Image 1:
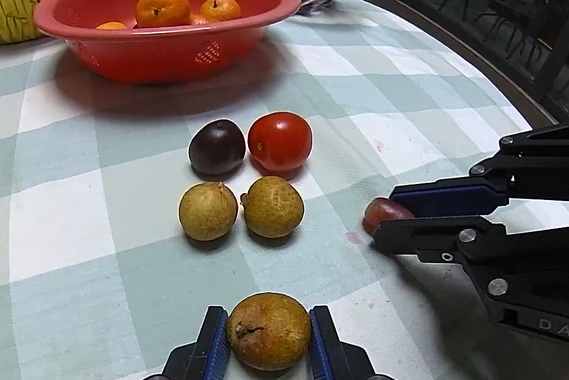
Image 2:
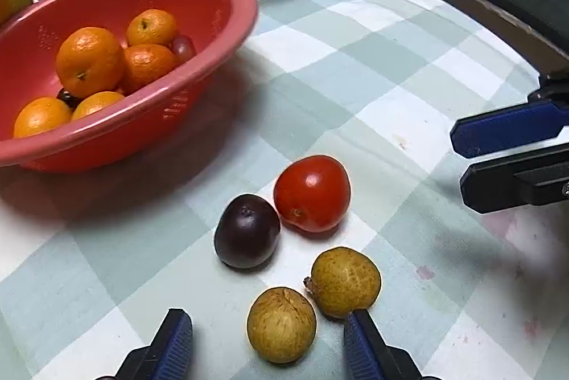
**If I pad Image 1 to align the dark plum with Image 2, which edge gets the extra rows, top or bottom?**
top

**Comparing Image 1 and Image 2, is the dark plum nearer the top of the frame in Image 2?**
no

